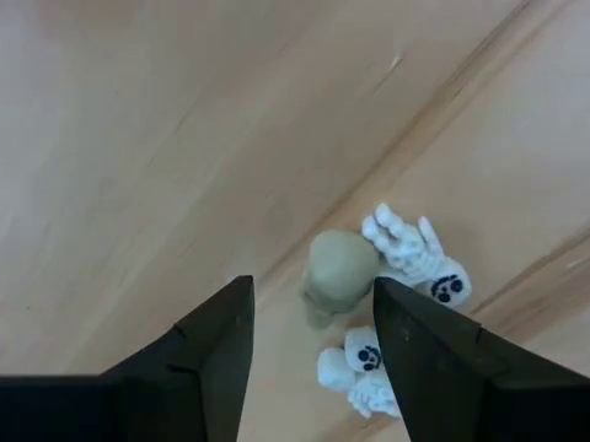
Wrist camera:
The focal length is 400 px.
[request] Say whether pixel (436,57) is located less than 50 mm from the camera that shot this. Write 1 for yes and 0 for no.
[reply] 0
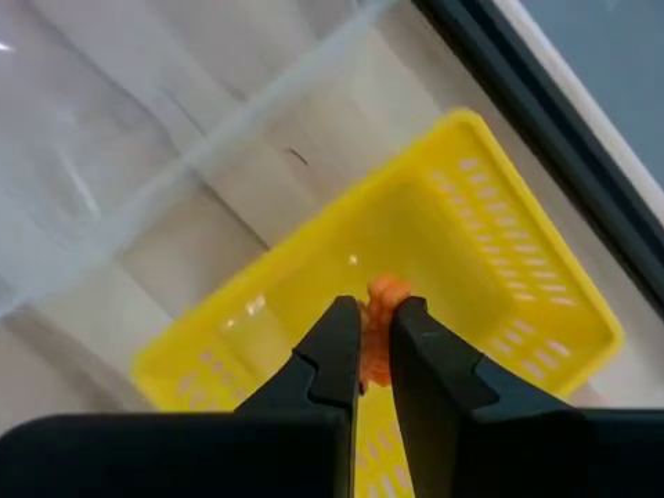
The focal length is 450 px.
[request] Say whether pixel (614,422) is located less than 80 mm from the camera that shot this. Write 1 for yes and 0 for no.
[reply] 1
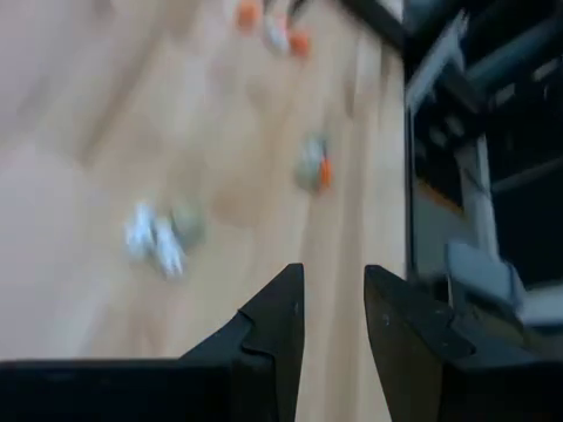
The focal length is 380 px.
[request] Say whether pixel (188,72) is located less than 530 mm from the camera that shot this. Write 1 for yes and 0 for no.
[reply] 1
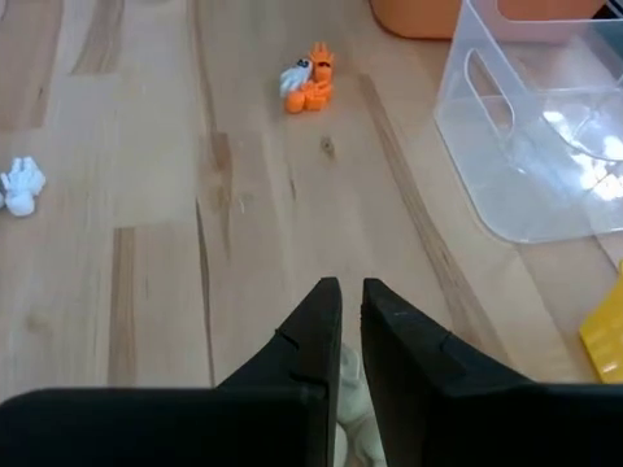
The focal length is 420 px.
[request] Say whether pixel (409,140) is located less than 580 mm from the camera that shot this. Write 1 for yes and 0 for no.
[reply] 1
